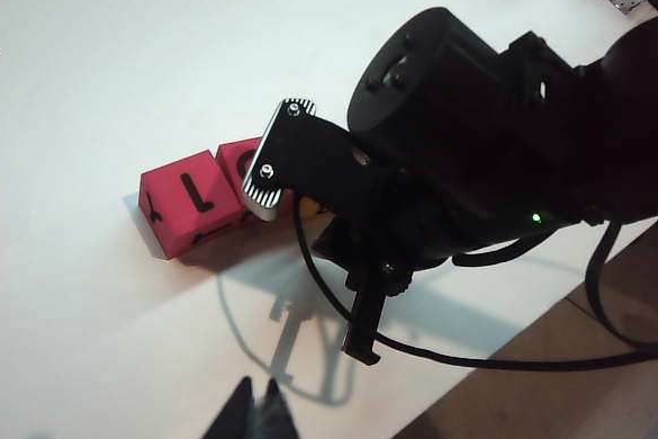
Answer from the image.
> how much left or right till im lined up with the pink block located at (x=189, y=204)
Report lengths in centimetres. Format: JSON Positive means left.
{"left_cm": 6.7}
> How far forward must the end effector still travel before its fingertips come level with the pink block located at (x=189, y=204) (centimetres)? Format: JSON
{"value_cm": 21.1}
